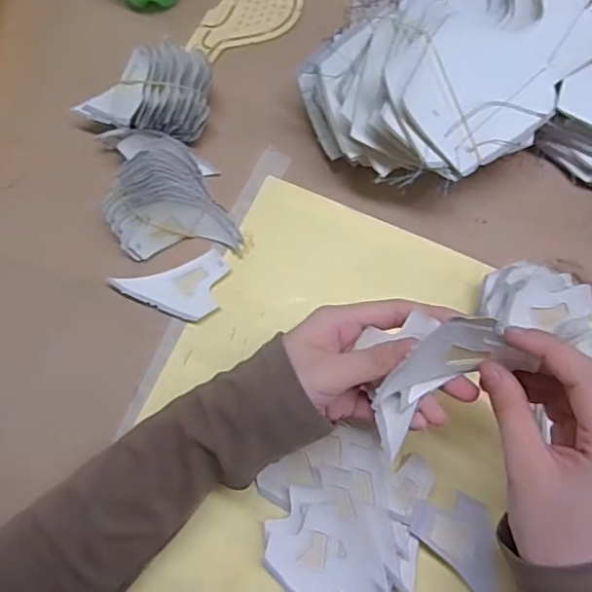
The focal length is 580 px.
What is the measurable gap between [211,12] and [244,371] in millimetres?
331

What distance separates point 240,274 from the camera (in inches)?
16.95

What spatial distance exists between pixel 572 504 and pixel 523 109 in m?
0.26

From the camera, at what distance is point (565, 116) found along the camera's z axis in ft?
1.32

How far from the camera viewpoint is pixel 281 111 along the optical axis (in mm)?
469

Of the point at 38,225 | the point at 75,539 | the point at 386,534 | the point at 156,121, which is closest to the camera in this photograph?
the point at 75,539

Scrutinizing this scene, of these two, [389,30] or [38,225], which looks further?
[38,225]

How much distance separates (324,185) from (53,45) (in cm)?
26.8

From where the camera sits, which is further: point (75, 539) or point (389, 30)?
point (389, 30)

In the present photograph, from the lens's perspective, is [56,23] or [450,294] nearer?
[450,294]

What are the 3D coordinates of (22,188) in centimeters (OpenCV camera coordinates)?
(-22.3, -8.8, 47.3)

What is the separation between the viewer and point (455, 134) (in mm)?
380

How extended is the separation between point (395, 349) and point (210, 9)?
1.154ft

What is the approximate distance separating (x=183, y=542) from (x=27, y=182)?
1.014ft

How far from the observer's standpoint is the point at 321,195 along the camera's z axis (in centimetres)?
44.7

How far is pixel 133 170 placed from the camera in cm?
40.8

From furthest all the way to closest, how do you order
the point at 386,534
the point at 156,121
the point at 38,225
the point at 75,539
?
the point at 38,225
the point at 156,121
the point at 386,534
the point at 75,539

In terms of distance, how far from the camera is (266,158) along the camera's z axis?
0.46 m

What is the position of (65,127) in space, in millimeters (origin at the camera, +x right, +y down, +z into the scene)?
(-192, -141, 482)

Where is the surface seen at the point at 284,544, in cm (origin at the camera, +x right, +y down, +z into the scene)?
(-0.7, 15.8, 36.8)

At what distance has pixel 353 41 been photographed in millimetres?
390

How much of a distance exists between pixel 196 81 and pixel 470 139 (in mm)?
201

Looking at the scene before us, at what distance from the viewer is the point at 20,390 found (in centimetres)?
42.2
